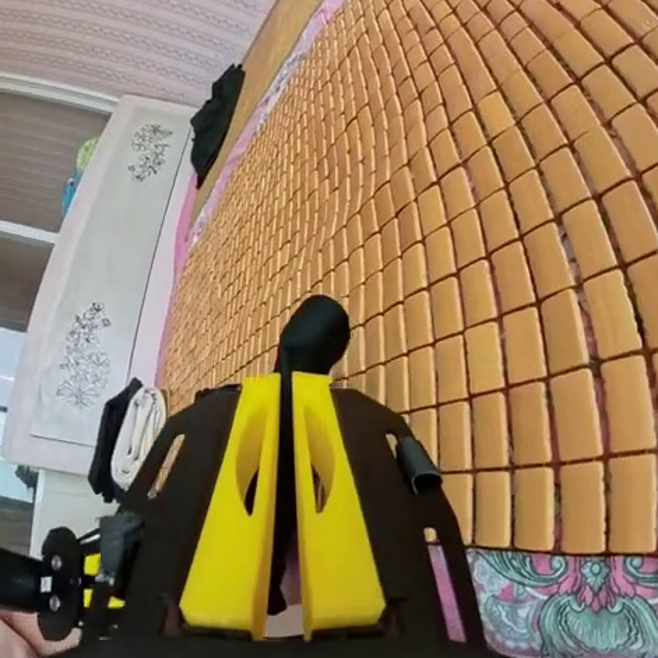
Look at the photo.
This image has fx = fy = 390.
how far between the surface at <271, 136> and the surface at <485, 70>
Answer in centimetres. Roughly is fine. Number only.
72
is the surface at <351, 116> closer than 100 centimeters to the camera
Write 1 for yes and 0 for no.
1
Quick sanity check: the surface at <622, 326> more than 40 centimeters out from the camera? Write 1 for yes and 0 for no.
0
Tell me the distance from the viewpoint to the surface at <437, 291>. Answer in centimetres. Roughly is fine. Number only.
31
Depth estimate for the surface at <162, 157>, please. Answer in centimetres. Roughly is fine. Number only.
187
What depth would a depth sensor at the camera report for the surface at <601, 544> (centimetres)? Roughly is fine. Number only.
15
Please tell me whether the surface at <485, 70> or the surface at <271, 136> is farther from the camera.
surface at <271, 136>
